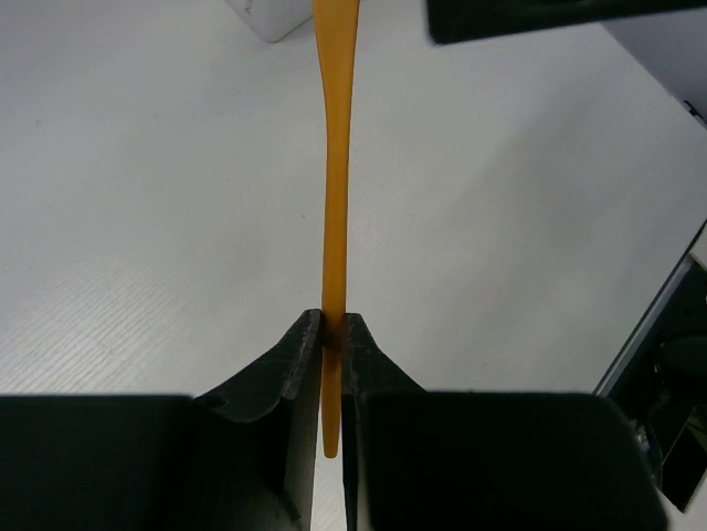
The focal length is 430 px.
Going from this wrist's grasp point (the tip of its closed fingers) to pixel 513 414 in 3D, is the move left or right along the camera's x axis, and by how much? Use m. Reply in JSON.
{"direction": "right", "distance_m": 0.018}

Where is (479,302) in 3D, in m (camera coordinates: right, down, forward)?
(0.113, 0.026, 0.371)

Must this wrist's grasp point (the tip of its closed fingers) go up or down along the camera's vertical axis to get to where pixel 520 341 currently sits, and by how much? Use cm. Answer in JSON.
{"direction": "down", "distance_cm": 4.3}

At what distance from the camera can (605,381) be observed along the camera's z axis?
0.382 m

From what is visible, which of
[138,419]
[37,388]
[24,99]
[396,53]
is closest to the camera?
[138,419]

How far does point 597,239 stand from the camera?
40.7 centimetres

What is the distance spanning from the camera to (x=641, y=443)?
0.031 metres

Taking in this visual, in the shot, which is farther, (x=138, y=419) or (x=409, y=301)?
(x=409, y=301)

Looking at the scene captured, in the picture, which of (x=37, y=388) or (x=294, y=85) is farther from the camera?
(x=294, y=85)

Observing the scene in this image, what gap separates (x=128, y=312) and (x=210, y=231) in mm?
84

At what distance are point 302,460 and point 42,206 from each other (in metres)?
0.314

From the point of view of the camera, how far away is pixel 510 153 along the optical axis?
405 mm

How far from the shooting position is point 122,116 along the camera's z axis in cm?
33.7

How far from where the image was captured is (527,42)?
433 mm

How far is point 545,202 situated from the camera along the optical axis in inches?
15.85

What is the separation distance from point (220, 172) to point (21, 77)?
164mm

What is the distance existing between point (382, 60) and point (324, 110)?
0.078 metres

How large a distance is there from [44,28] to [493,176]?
0.392 metres

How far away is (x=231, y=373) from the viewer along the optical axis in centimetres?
31.9

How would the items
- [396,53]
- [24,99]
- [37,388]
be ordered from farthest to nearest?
[396,53] → [24,99] → [37,388]

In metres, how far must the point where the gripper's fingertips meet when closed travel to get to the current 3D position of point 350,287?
0.200

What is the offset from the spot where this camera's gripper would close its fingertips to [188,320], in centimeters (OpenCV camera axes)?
(-11.4, 1.9, 17.0)

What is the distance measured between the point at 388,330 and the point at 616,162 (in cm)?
29.6

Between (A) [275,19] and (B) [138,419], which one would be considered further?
(A) [275,19]

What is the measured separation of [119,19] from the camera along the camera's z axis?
1.151 feet

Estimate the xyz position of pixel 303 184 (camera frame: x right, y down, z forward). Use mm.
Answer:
(-38, -73, 357)

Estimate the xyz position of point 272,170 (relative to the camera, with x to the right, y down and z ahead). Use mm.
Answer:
(-63, -83, 354)
